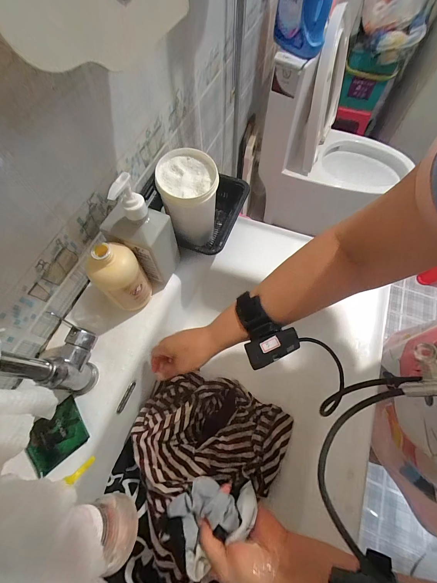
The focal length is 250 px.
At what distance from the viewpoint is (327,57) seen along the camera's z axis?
0.762m

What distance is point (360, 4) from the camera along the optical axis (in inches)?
39.15

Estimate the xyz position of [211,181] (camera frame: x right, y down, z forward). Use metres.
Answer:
(-0.011, -0.168, 0.382)

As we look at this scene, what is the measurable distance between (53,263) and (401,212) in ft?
1.400

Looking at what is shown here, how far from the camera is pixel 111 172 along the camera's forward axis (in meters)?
0.406

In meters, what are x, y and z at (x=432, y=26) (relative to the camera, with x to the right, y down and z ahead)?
(0.900, -1.117, 1.057)

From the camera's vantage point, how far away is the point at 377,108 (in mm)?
1341

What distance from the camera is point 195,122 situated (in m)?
0.596

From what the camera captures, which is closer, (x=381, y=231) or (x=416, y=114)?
(x=381, y=231)

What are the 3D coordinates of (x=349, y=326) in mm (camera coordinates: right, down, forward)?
(225, 61, 431)

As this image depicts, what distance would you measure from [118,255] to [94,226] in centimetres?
9.9

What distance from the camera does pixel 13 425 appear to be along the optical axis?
14.5 centimetres

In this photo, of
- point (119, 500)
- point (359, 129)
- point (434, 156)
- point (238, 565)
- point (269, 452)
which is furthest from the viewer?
point (359, 129)

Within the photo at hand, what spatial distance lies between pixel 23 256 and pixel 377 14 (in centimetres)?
156.2

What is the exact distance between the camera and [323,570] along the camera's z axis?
240 mm

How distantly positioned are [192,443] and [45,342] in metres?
0.298

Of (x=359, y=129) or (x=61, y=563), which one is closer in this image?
(x=61, y=563)

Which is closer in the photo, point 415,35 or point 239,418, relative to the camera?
point 239,418

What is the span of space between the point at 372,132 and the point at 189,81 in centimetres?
137.6

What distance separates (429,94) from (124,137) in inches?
47.97

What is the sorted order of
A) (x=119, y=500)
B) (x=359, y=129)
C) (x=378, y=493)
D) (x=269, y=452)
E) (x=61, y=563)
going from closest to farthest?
(x=61, y=563) → (x=119, y=500) → (x=269, y=452) → (x=378, y=493) → (x=359, y=129)

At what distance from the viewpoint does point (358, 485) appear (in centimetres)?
33.9

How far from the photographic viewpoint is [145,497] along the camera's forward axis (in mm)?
439
